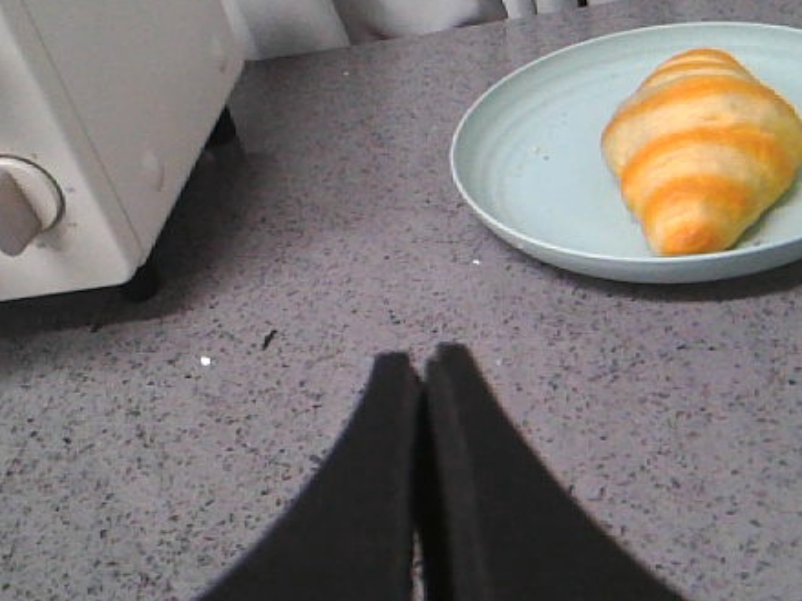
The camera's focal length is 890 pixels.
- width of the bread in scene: 7.4 centimetres
